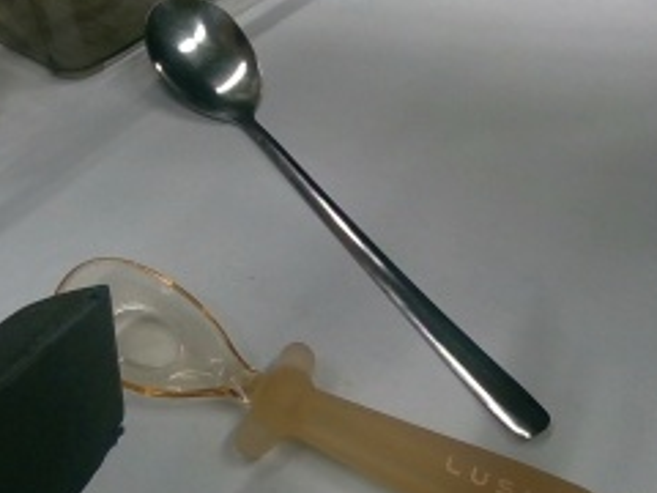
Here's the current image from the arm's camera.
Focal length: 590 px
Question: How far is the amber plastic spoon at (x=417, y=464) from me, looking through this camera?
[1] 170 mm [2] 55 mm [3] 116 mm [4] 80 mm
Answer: 3

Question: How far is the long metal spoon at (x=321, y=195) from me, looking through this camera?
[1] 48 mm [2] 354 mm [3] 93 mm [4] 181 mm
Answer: 4

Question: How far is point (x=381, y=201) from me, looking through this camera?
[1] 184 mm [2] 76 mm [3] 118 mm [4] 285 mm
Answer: 1

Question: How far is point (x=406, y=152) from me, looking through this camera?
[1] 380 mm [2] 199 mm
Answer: 2

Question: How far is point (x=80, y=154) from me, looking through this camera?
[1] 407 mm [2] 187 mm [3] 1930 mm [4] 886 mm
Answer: 2

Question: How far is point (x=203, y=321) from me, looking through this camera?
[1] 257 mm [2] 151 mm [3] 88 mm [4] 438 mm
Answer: 2

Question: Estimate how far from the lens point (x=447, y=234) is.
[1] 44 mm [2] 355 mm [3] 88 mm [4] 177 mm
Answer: 4

